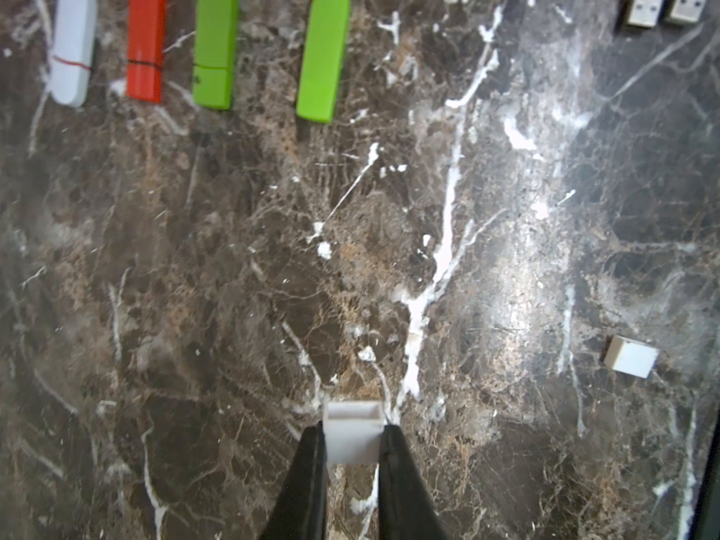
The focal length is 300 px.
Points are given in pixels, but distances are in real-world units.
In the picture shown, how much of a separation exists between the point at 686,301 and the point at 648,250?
33mm

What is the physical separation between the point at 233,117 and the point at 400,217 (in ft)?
0.353

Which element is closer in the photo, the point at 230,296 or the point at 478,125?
the point at 478,125

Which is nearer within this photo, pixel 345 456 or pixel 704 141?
pixel 345 456

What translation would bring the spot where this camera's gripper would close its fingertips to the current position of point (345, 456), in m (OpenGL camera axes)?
(-0.002, -0.005, -0.002)

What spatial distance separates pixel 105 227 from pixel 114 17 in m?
0.112

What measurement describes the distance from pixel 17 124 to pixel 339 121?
0.667 feet

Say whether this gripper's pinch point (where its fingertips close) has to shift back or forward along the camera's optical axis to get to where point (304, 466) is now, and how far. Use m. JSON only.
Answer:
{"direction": "back", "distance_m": 0.020}

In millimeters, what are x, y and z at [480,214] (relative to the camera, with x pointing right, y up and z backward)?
(64, 28, -164)

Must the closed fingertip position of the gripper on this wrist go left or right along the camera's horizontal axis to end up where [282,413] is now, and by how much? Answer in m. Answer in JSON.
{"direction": "left", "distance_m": 0.047}

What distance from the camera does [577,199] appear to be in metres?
0.159

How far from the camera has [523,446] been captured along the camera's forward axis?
181mm

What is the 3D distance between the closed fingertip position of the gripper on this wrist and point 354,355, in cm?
8.7

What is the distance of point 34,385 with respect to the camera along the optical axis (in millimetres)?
209

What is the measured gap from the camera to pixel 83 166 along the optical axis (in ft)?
0.596

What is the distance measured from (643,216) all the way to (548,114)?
0.069 m

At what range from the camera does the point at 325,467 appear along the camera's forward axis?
0.082 metres

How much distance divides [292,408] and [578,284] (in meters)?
0.179

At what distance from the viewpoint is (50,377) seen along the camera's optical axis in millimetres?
206

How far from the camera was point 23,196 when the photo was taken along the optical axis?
7.42 inches

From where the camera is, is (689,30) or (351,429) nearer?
(351,429)

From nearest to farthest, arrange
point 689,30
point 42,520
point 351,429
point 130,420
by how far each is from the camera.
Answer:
point 351,429 < point 689,30 < point 130,420 < point 42,520

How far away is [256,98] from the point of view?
0.166 m

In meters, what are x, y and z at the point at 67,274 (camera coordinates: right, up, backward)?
(-0.194, -0.003, -0.193)

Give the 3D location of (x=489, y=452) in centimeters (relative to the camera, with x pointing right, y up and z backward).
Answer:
(7.7, -10.3, -18.4)

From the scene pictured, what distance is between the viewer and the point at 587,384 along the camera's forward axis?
173 millimetres

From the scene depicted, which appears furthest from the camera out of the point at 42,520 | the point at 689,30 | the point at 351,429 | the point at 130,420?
the point at 42,520
